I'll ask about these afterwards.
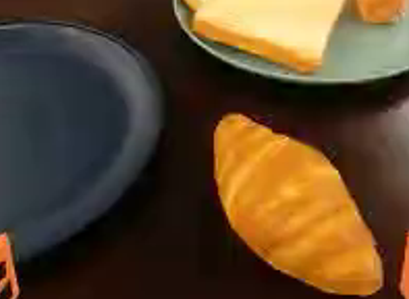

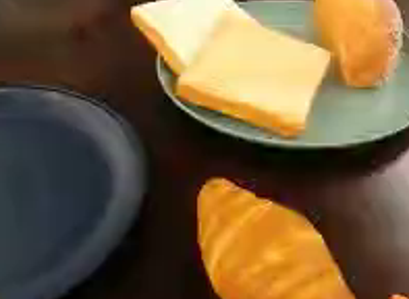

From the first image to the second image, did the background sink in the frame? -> yes
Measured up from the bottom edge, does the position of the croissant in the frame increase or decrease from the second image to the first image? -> increase
